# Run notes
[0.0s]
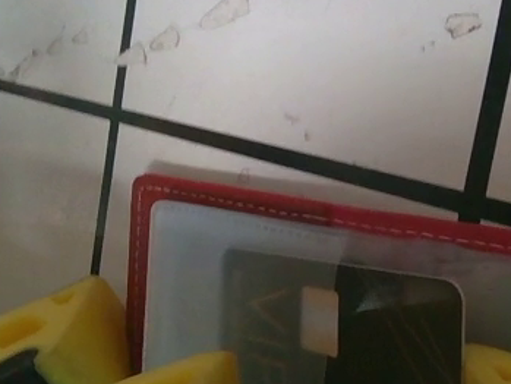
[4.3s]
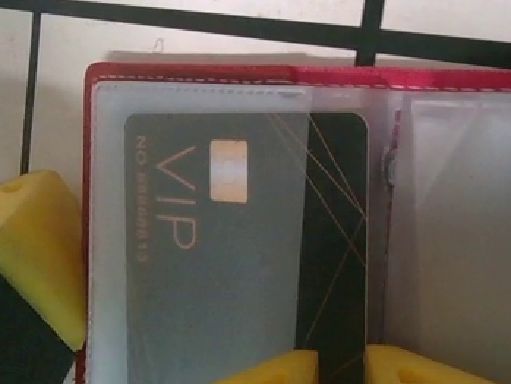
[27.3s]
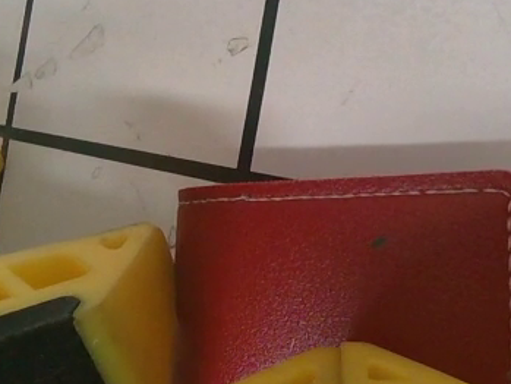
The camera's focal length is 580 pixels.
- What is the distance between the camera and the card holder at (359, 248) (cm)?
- It's 9.4cm away.
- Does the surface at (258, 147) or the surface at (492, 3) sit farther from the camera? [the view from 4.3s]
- Farther: the surface at (258, 147)
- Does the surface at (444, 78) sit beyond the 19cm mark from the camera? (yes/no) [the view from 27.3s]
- No
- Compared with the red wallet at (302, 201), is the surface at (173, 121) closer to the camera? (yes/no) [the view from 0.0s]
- No
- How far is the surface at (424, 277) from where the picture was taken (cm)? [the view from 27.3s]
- The surface at (424, 277) sits about 8.8cm away.
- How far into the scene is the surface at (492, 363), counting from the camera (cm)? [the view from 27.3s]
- 8.2cm from the camera.
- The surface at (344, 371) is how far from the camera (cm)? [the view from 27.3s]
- Depth: 8.0cm.
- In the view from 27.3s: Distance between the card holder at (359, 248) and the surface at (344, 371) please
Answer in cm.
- It comes to 2.2cm.
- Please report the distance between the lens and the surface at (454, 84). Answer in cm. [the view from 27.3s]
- Around 10.1cm.
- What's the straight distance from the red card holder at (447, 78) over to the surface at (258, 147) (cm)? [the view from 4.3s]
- About 3.6cm apart.
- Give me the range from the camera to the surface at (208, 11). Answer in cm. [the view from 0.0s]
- Roughly 13.5cm.
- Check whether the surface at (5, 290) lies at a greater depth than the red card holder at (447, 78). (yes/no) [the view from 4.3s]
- Yes
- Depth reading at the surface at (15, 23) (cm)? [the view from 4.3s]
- Estimated at 16.3cm.
